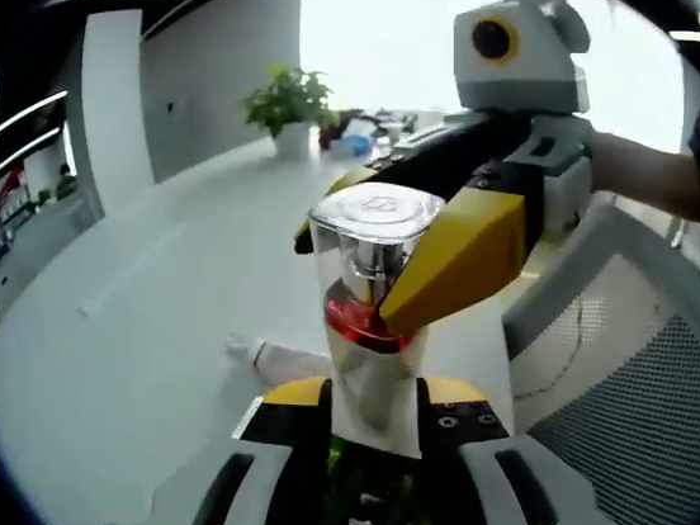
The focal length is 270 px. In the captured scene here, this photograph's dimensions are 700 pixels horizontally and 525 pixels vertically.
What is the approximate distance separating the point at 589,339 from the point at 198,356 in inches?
65.19

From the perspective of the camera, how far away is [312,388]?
100mm

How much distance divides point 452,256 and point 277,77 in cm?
105.4

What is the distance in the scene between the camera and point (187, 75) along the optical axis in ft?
6.10

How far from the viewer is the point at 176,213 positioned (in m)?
0.56

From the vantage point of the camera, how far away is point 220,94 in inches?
78.93

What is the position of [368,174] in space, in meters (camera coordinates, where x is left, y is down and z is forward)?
(-0.008, -0.039, 0.114)

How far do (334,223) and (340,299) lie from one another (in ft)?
0.09

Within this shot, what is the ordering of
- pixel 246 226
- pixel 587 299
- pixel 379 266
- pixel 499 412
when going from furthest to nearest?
pixel 587 299, pixel 246 226, pixel 499 412, pixel 379 266

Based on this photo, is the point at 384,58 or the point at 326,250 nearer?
the point at 326,250

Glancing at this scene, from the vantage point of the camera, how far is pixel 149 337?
243mm

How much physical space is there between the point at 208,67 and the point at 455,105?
7.648 feet

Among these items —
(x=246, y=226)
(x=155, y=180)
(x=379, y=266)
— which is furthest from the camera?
(x=155, y=180)

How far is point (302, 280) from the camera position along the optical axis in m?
0.32

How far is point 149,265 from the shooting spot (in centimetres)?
37.1

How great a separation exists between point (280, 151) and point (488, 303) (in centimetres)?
87.3

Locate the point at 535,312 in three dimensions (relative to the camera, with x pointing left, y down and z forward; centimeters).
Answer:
(-18.0, 4.9, 21.4)

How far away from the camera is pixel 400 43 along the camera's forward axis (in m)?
1.60

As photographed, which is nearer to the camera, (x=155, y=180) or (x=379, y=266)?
(x=379, y=266)

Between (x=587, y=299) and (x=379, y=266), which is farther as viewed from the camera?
(x=587, y=299)

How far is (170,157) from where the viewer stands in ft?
7.68

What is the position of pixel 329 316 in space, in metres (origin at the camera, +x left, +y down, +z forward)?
(0.008, 0.020, 0.097)

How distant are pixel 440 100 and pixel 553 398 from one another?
2164mm
